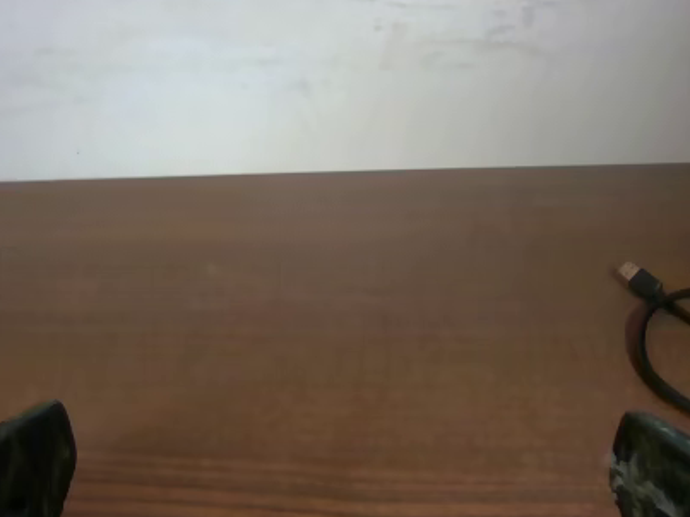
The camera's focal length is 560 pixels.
So how far away from us is the surface at column 476, row 511 in this picture? Roughly is fine. Tell me briefly.
Answer: Roughly 27 centimetres from the viewpoint.
How far is the surface at column 476, row 511 located from the surface at column 533, row 322? Roughly is fine. Tell me briefly.
Answer: Looks like 16 centimetres.
Verify: the surface at column 432, row 129 has smaller depth from the camera than the surface at column 533, row 322. (Y/N)
Answer: N.
The surface at column 124, row 475 is it farther from camera than the surface at column 480, row 199? (Y/N)
Answer: N.
How far does the camera sit from the surface at column 247, row 247? Roughly is fine. Tell me briefly.
Answer: 50 centimetres.
From the camera, how far is the surface at column 252, row 122? Roughly is fine. Tell me briefly.
Answer: 61 centimetres from the camera.
